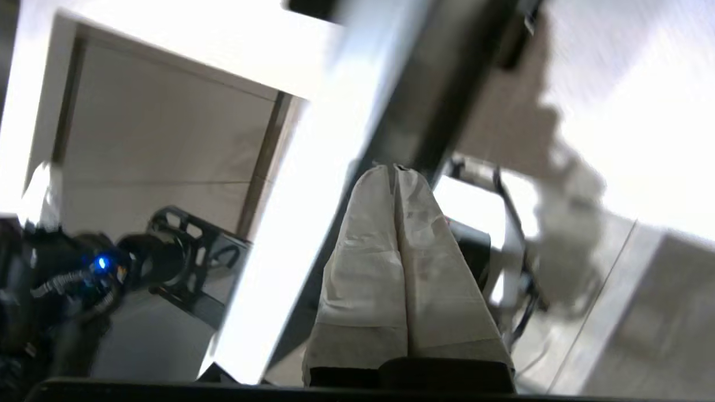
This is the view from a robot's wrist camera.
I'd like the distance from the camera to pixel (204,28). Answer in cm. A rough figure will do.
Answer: 53
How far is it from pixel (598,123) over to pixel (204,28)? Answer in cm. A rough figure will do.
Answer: 51
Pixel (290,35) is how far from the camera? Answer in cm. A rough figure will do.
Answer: 48
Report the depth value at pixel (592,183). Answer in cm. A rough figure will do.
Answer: 37
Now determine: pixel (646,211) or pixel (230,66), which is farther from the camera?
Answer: pixel (230,66)
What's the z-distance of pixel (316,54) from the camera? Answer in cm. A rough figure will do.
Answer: 46
